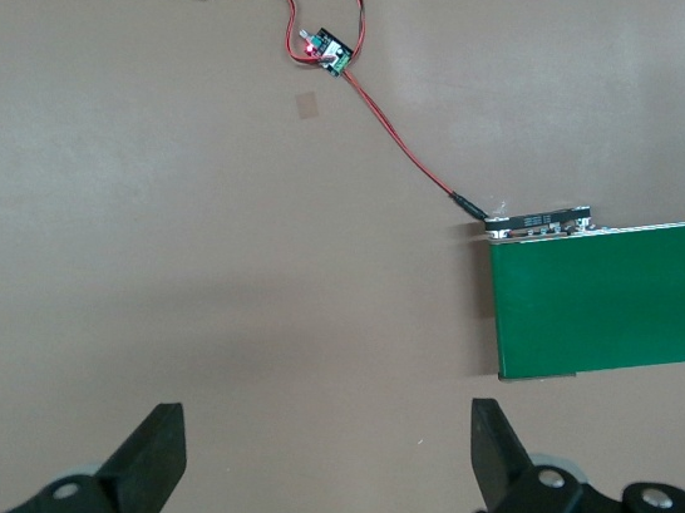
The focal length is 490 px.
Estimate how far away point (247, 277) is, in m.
0.597
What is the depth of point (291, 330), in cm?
60.1
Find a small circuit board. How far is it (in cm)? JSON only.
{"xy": [325, 47], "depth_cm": 55.9}
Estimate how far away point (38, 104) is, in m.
0.585
